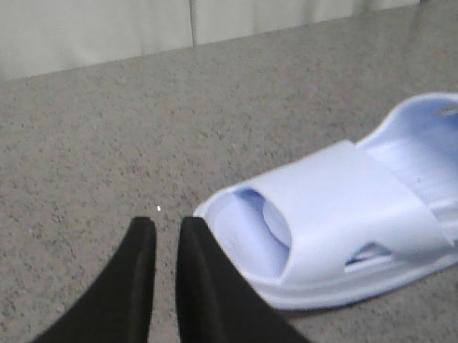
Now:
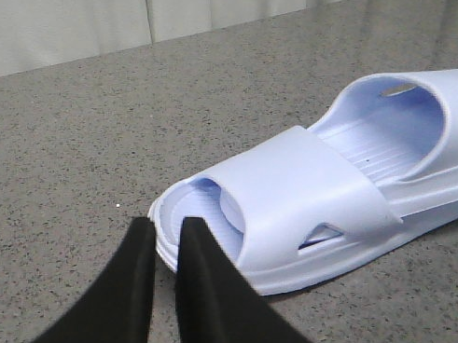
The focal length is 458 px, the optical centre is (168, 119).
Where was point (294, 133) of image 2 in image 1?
[342, 148]
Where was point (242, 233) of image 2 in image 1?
[287, 246]
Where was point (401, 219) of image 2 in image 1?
[452, 242]
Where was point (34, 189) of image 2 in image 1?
[77, 187]
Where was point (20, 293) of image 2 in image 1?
[63, 288]
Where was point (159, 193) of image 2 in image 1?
[201, 199]
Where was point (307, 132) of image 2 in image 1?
[356, 148]
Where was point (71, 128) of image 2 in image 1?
[113, 128]
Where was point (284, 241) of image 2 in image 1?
[331, 257]
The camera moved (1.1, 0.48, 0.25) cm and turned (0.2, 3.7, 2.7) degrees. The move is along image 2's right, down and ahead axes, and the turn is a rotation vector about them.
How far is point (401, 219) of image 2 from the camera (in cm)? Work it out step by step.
Same point in image 1: (452, 242)
Lens distortion: small
Without the rotation = (452, 242) rotated by (-0.2, -3.7, -2.7) degrees = (418, 227)
Shift in x = 418 − 401 = 17 px
Pixels from centre = 418 − 168 = 250 px
Depth = (focal length × move right − pixels from centre × move ahead) ÷ shift = (458 × 1.1 − 250 × 0.25) ÷ 17 = (503.8 − 62.5) ÷ 17 = 441.3 ÷ 17 = 26.0 cm
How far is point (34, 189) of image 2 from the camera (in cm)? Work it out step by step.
Same point in image 1: (77, 187)
Lens distortion: small
Without the rotation = (77, 187) rotated by (-0.2, -3.7, -2.7) degrees = (49, 195)
Shift in x = 49 − 34 = 15 px
Pixels from centre = 49 − 168 = -119 px
Depth = (focal length × move right − pixels from centre × move ahead) ÷ shift = (458 × 1.1 − (-119) × 0.25) ÷ 15 = (503.8 − (-29.75)) ÷ 15 = 533.55 ÷ 15 = 35.6 cm
